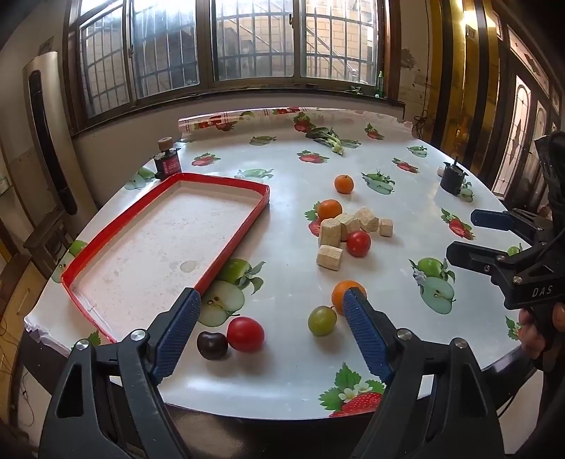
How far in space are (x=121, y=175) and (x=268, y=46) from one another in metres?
1.600

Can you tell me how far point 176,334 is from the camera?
80 mm

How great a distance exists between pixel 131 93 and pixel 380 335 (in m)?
1.980

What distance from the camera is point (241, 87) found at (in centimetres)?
126.7

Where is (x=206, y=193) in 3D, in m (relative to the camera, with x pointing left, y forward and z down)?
(0.121, 0.383, -0.071)

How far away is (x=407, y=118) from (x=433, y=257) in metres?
1.514

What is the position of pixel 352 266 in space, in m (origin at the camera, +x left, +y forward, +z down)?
(-0.099, 0.250, 0.042)

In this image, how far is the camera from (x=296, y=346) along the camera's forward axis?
0.179 metres

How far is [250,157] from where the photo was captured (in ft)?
1.694

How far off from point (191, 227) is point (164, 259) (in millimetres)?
69

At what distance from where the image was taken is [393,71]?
100.6cm

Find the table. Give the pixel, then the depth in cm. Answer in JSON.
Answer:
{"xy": [406, 198], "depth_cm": 36.8}

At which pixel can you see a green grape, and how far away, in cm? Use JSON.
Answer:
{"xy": [321, 320], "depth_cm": 17.8}

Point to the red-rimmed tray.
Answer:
(226, 244)

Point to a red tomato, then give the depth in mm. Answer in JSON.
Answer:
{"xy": [245, 334], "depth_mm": 165}

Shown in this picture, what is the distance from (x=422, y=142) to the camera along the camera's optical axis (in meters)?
0.620

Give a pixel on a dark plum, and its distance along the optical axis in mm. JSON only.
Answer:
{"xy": [212, 345], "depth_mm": 161}

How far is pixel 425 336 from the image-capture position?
0.168 m

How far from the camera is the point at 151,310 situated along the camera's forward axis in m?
0.203

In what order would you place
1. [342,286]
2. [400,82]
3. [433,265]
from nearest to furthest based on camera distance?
[342,286], [433,265], [400,82]

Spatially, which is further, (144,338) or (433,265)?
(433,265)

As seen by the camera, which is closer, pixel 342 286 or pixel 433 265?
pixel 342 286
